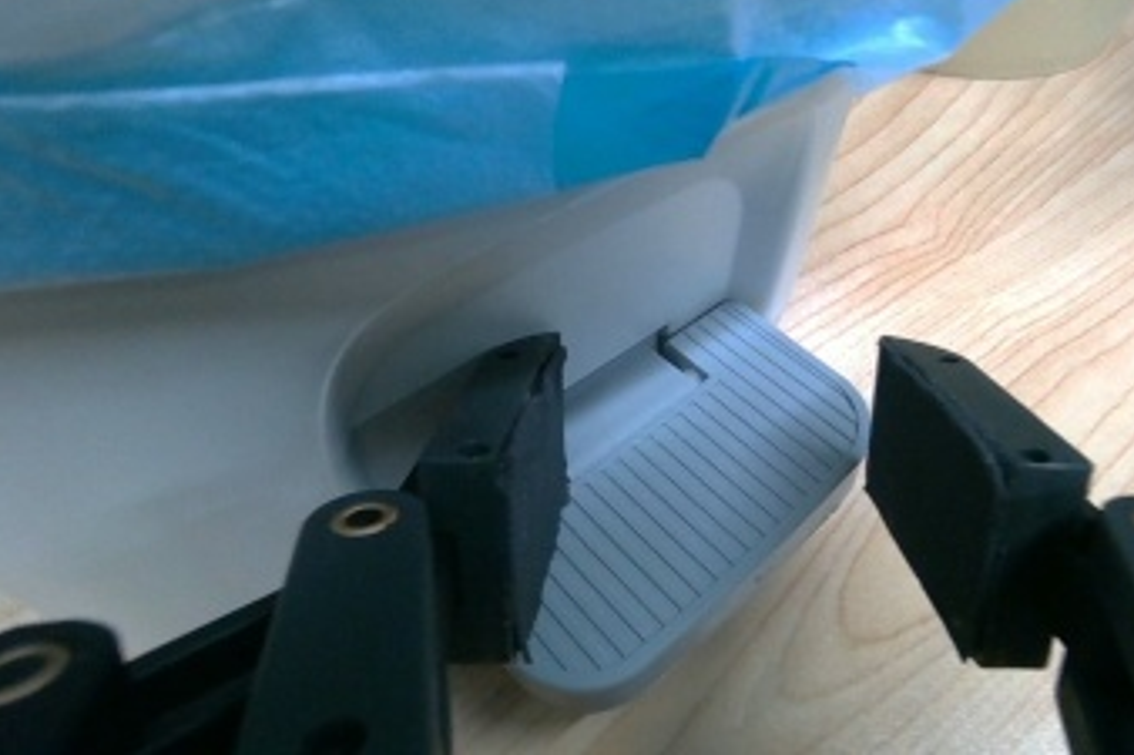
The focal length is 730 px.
the grey ribbed pedal measured width	24 mm
the grey ribbed pedal camera depth	95 mm
